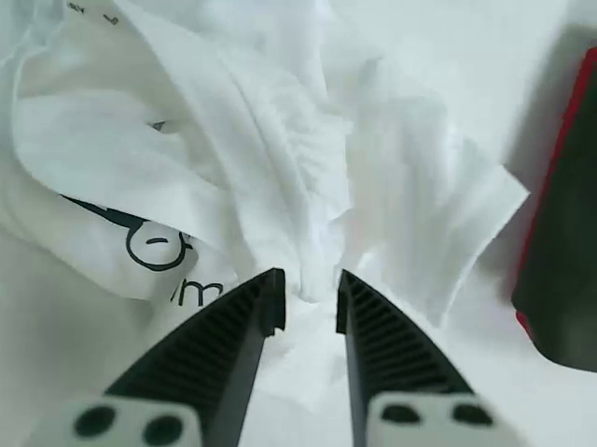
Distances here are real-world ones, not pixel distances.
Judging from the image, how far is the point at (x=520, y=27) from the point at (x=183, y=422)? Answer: around 20.6 centimeters
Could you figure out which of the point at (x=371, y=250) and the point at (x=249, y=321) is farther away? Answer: the point at (x=371, y=250)
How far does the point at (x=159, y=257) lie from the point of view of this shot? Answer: around 20.0 centimeters
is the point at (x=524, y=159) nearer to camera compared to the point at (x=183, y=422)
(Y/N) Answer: N
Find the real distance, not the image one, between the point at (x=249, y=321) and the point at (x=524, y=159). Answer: around 16.2 centimeters
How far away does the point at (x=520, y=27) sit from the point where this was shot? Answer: around 18.9 centimeters
